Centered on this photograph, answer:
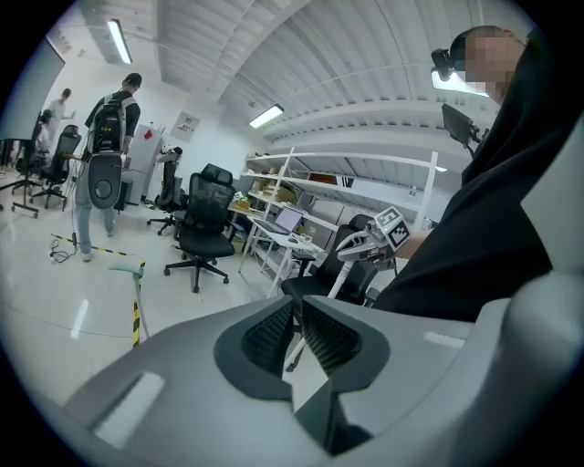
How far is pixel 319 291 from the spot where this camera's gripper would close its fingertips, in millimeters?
1016

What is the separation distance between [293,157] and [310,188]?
0.672 metres

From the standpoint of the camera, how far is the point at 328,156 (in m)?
1.647

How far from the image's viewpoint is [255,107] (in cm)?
246.5

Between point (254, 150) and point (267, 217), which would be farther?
point (254, 150)

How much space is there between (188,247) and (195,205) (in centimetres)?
53.2

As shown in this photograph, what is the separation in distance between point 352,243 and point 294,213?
3.832 ft

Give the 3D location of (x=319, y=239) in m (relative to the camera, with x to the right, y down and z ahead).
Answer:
(0.637, 0.196, 3.373)

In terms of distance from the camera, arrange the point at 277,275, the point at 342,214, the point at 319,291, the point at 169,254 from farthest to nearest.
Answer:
the point at 342,214 → the point at 169,254 → the point at 277,275 → the point at 319,291

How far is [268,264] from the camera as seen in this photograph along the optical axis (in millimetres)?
1980

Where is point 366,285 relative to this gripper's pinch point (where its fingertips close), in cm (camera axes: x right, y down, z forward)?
(55.9, 37.5, 86.0)

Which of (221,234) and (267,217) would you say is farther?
(267,217)

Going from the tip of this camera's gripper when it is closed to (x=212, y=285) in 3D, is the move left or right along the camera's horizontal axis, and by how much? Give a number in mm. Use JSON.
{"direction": "left", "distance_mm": 853}

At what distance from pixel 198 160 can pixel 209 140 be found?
22.54 inches

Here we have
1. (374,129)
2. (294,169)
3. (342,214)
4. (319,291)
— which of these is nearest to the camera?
(319,291)

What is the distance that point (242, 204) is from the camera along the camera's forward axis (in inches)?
84.30

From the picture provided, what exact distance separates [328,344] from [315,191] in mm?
2319

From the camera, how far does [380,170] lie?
1426mm

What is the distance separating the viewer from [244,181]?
7.926 feet

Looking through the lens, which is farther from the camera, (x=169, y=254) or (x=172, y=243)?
(x=172, y=243)

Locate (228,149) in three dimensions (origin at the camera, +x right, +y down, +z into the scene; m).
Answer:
(-1.658, -2.090, 2.995)

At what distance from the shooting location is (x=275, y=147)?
144.50 inches

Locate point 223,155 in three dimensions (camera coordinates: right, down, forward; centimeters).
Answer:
(-176.5, -189.5, 295.5)

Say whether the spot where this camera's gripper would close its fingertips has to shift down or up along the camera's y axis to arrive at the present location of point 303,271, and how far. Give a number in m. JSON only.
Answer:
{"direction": "down", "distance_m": 0.284}

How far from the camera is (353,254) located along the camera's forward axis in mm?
333

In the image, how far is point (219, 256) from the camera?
112.8 cm

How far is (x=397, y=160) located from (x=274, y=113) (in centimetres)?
215.1
